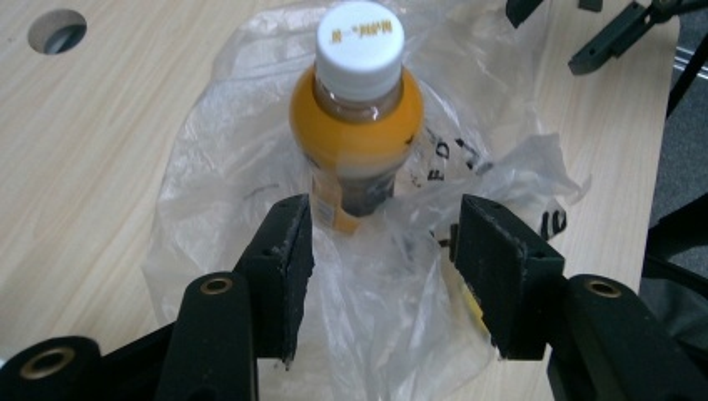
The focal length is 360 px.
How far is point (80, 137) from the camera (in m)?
0.287
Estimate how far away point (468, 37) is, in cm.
31.7
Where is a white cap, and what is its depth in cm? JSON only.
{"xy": [359, 30], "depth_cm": 11.9}
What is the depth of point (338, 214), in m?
0.218
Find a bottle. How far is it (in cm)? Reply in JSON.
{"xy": [358, 99], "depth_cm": 12.9}
